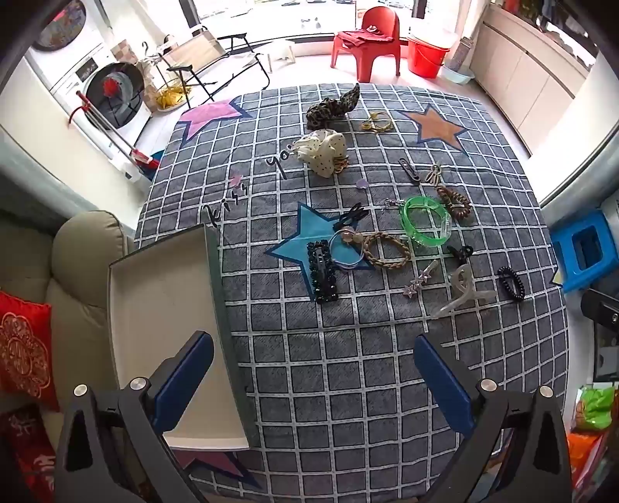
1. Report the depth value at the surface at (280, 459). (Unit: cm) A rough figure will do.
23
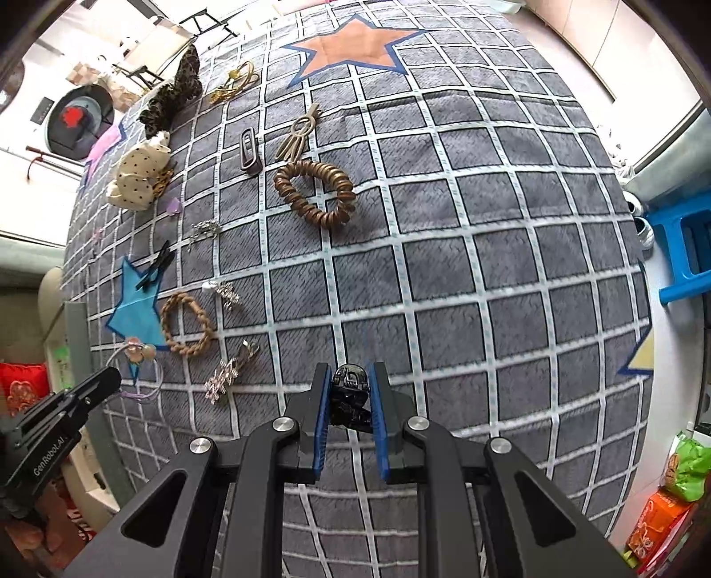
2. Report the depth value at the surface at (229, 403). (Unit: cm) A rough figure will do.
17
